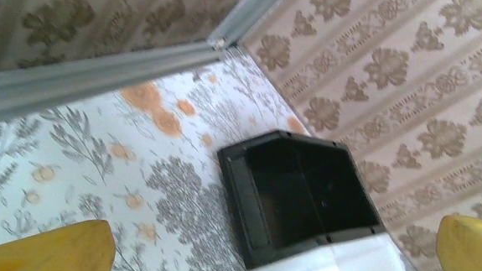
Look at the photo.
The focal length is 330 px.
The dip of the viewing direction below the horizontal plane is 37 deg.
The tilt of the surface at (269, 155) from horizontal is 90 deg.
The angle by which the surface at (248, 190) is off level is 54 deg.
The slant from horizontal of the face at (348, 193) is 87 deg.
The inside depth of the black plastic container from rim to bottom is 7.8 centimetres.
